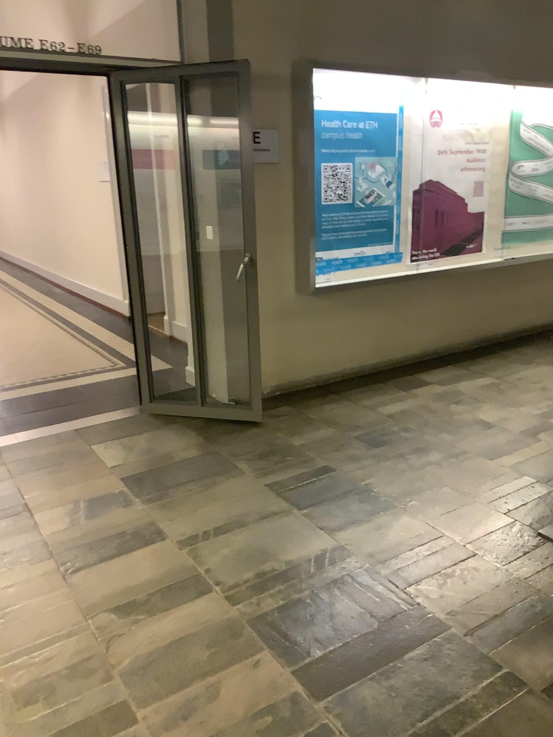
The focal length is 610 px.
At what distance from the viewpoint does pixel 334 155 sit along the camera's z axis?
4254 millimetres

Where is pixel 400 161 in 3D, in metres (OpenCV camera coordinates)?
(0.94, -1.49, 4.59)

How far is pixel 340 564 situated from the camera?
246cm

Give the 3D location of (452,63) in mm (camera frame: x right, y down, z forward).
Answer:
(1332, -2237, 4621)

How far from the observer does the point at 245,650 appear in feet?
6.62

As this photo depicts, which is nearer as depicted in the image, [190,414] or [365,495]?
[365,495]

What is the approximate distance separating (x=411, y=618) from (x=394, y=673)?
10.3 inches

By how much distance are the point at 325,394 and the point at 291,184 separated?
1.49 m

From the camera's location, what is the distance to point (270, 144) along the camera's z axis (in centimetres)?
403

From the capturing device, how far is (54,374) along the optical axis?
16.1 feet

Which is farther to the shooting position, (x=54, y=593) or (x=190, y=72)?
(x=190, y=72)

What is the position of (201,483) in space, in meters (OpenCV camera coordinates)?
(-0.38, 0.64, 3.17)

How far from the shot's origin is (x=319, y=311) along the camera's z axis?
4543mm

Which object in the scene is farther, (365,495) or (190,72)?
(190,72)

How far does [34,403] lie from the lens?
169 inches

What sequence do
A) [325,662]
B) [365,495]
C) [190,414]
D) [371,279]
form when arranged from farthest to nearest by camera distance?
[371,279]
[190,414]
[365,495]
[325,662]

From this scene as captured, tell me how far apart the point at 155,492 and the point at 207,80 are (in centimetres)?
228

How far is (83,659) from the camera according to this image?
2.01m

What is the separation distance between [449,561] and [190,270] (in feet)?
8.58

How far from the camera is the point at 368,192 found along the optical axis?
4.50 m

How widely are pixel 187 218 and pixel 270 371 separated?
1.21m

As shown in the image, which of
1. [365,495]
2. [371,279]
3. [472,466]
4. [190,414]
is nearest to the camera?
[365,495]

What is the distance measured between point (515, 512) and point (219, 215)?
92.6 inches
